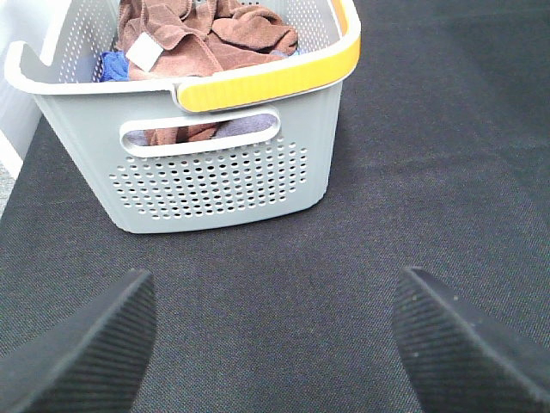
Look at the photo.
**So if I just push forward from here, do I pass within 4.1 cm of the grey basket at <214, 176>?**
No

**find the forward offset of the grey basket at <214, 176> from the fingertips along the approach axis
Tell me briefly.**
Approx. 25.0 cm.

